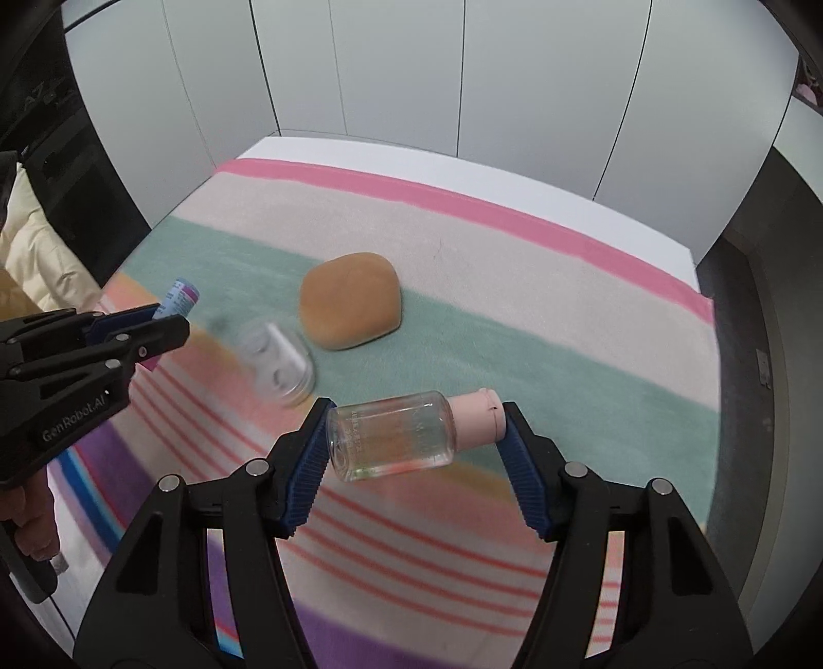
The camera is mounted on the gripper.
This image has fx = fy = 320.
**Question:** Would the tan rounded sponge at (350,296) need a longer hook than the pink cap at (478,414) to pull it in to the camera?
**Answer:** yes

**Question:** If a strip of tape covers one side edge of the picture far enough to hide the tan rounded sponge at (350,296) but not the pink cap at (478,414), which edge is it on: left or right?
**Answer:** left

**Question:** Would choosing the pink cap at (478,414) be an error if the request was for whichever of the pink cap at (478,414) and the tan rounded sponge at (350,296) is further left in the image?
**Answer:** yes

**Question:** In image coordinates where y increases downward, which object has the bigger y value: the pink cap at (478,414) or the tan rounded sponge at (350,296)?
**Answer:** the pink cap

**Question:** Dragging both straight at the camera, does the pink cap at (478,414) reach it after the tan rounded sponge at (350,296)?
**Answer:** no

